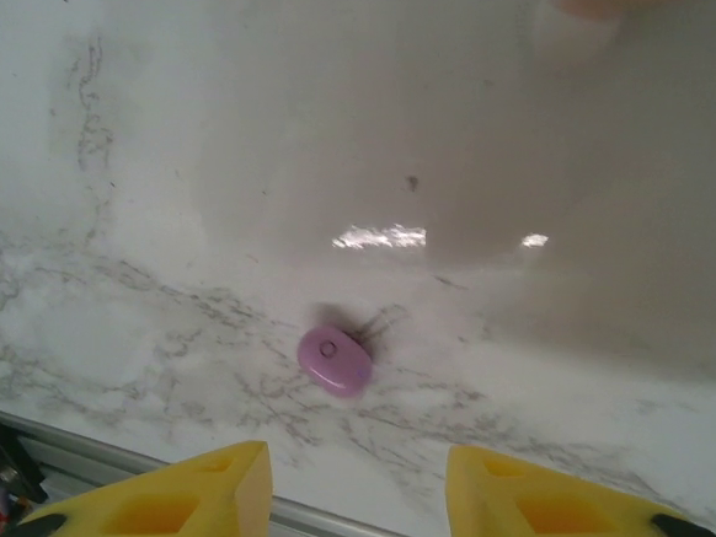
**Compared to pixel (411, 87), how much farther from the lens is pixel (103, 371)? A rough figure will do. Answer in a sentence.**
How much farther pixel (103, 371) is than pixel (411, 87) from the camera: 5 inches.

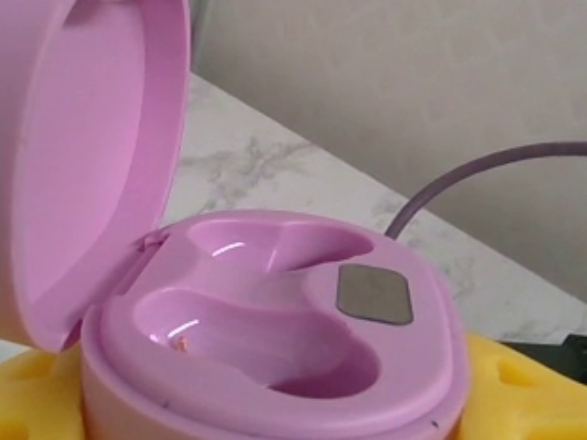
**Compared to pixel (518, 392), how much farther from the lens is pixel (326, 62)? A rough figure will do. Answer in a sentence.**
How much farther pixel (326, 62) is than pixel (518, 392) from the camera: 31 inches.

